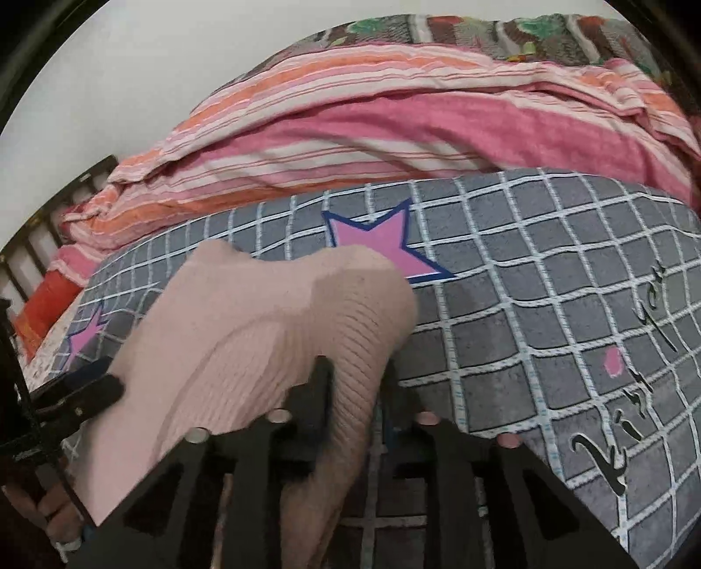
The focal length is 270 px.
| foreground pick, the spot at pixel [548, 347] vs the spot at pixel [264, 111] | the spot at pixel [548, 347] |
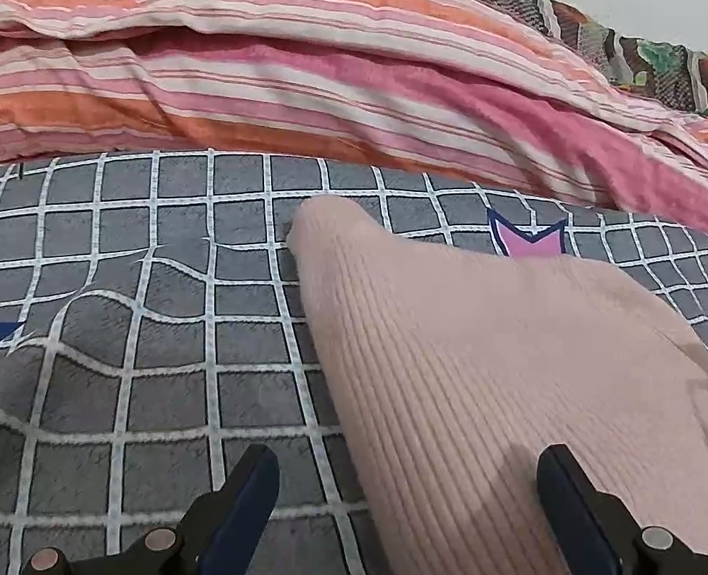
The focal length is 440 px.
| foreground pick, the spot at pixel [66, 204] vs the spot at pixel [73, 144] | the spot at pixel [66, 204] |
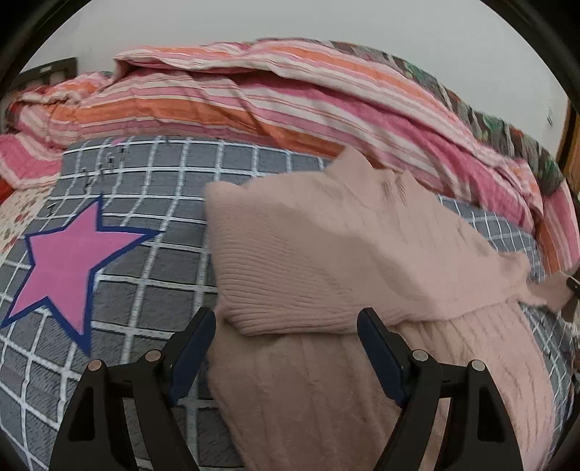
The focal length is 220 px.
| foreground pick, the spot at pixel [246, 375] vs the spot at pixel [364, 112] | the spot at pixel [246, 375] |
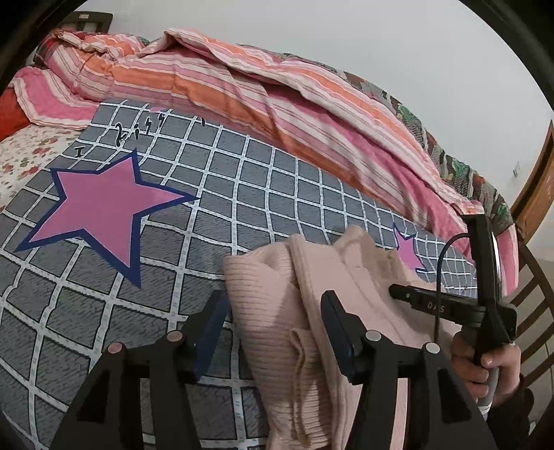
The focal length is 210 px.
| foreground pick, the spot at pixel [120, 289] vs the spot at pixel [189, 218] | the spot at pixel [120, 289] |
